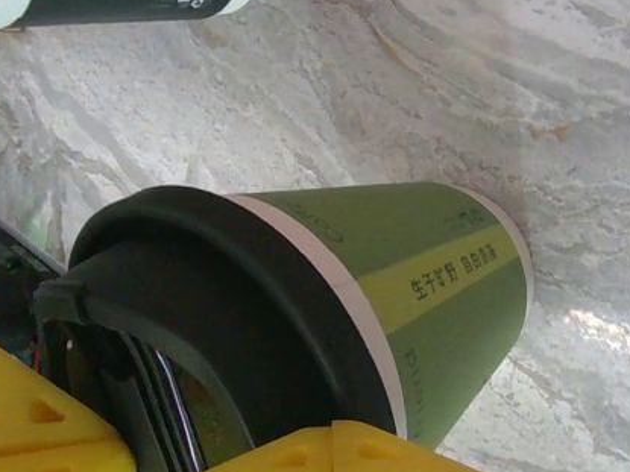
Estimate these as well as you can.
The camera sees the marble tabletop near (x=629, y=94) at a depth of 0.157m.
The spot at pixel (x=542, y=412) sits deeper in the scene than the takeout coffee near (x=400, y=305), by 0.082m.
The depth of the spot at pixel (x=2, y=199) minus the depth of the spot at pixel (x=395, y=446) comes out to 0.347m.
In the comparison between the spot at pixel (x=342, y=398) and the spot at pixel (x=345, y=73), the closer to the camera is the spot at pixel (x=342, y=398).
